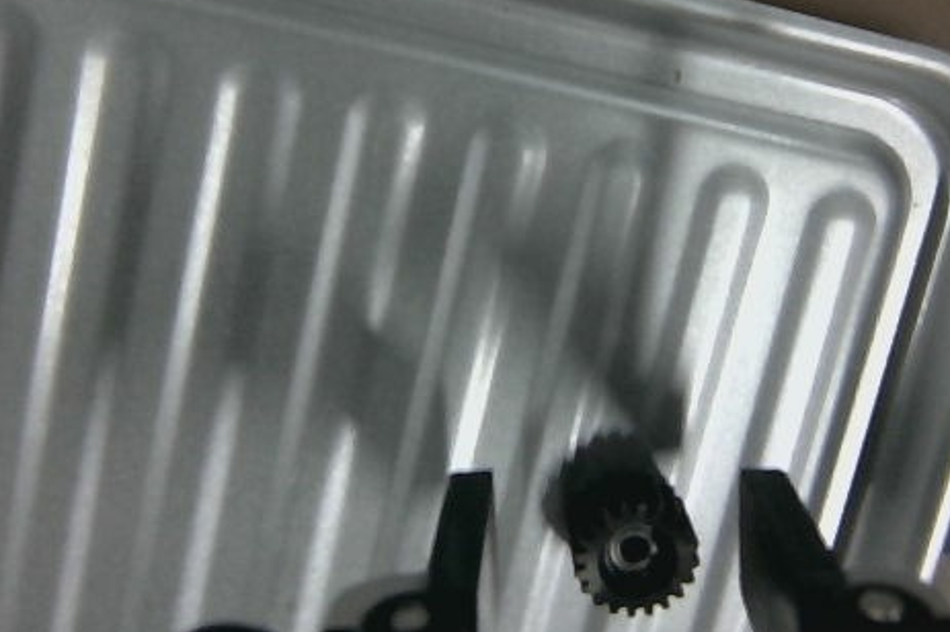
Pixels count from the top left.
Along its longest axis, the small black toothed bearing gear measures 2.9 cm.
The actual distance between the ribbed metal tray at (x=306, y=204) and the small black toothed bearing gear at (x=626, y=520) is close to 7.4 cm.
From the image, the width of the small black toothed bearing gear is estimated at 2.0 cm.
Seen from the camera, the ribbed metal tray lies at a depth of 15.6 cm.
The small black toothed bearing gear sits 15.9 cm from the camera.
